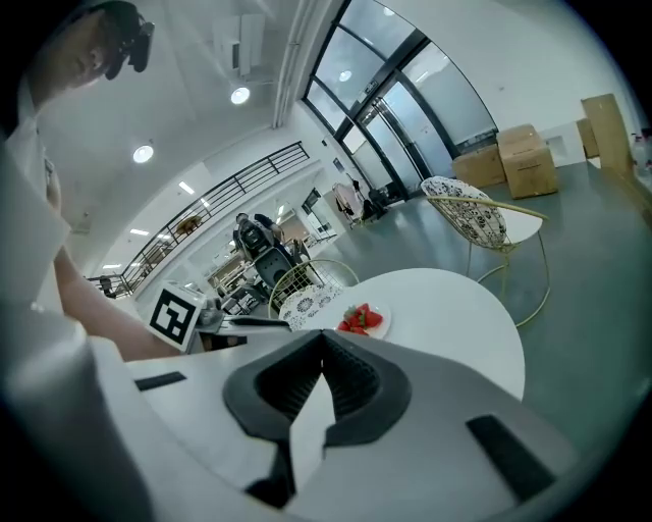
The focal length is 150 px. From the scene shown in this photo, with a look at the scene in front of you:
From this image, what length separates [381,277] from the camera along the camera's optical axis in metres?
0.411

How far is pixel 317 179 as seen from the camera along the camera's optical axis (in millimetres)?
5123

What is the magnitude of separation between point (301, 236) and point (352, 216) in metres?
1.961

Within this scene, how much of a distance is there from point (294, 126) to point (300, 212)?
3.071 meters

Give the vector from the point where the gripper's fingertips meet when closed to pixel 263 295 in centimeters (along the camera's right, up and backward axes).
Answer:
(-85.4, -47.1, -192.8)

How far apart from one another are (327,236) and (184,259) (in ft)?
15.349

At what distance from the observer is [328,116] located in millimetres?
3610

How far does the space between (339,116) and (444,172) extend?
3.087 meters

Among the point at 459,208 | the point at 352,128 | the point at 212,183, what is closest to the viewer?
the point at 459,208

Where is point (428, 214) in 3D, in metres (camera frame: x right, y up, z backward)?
(1.827, 0.761, -2.401)

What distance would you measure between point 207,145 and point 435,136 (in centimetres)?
607.0

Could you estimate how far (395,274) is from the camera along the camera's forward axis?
0.382m

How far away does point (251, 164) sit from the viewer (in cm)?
420.8

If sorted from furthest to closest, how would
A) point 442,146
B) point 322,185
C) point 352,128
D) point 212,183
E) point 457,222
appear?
point 322,185, point 212,183, point 352,128, point 442,146, point 457,222

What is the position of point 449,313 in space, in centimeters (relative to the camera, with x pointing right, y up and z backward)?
(19.6, -8.8, -19.7)

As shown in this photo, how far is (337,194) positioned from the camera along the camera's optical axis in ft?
14.594

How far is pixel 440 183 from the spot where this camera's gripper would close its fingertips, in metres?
0.562

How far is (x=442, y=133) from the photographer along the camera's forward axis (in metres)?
1.978

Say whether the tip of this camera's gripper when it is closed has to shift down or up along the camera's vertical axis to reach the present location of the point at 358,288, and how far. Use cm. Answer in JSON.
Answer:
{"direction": "down", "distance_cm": 3.7}

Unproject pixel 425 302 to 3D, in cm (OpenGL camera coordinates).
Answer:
(18.4, -8.2, -25.0)

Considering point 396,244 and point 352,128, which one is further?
point 352,128

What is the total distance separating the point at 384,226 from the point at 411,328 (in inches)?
132.69

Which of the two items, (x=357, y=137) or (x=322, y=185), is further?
(x=322, y=185)

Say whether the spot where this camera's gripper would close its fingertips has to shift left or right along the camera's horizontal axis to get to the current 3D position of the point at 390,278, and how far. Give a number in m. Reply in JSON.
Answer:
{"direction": "right", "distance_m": 0.175}

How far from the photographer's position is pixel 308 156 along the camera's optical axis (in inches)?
190.20

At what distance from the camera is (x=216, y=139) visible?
3.555 meters

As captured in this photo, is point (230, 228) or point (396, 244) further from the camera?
point (230, 228)
